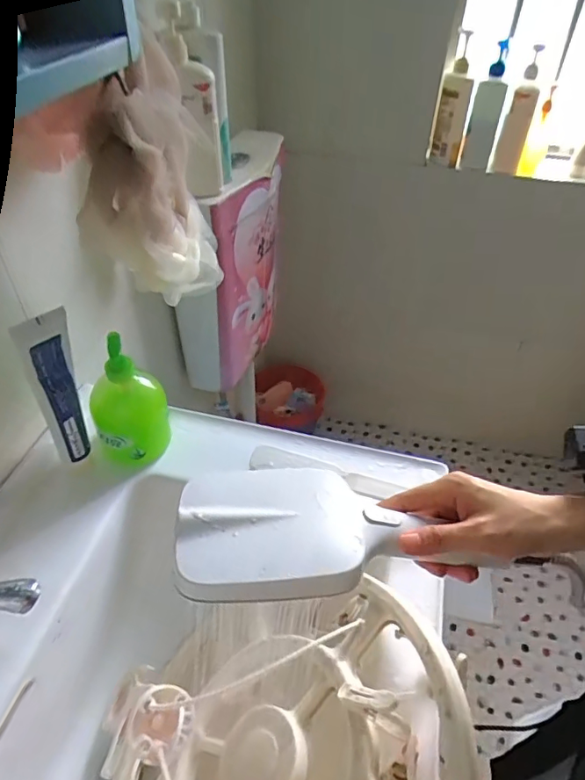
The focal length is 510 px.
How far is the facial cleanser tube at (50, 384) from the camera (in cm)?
51.2
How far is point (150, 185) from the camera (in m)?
0.428
